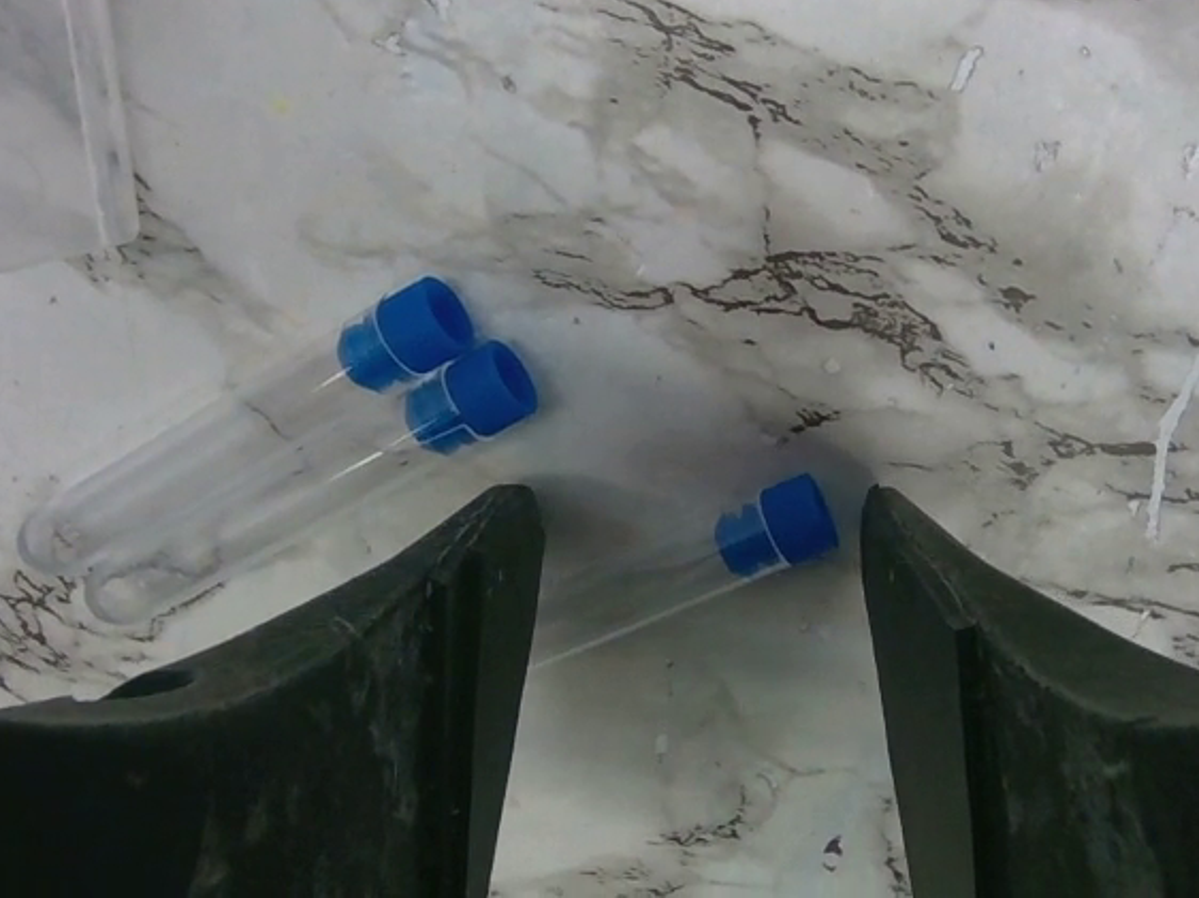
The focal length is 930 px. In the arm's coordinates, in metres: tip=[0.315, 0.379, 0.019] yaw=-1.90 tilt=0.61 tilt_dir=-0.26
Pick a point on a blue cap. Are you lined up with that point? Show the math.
Blue cap: pixel (794, 521)
Where the gripper would land if lowered vertically: (699, 502)
Gap right in the picture ≈ 0.016 m
Gap up in the picture ≈ 0.000 m
Picture right, in the arm's axes = (cos(yaw), sin(yaw)) = (cos(-1.90), sin(-1.90)) = (-0.323, -0.946)
Picture up, in the arm's axes = (-sin(yaw), cos(yaw)) = (0.946, -0.323)
Move = gap right × picture right + gap up × picture up = 0.016 × (-0.323, -0.946) + 0.000 × (0.946, -0.323) = (-0.005, -0.015) m
New position = tip + move = (0.315, 0.379) + (-0.005, -0.015) = (0.310, 0.364) m
Distance to move = √((-0.005)² + (-0.015)²) = 0.016 m
Lined up (within 0.02 m)? 0.016 < 0.02, so yes
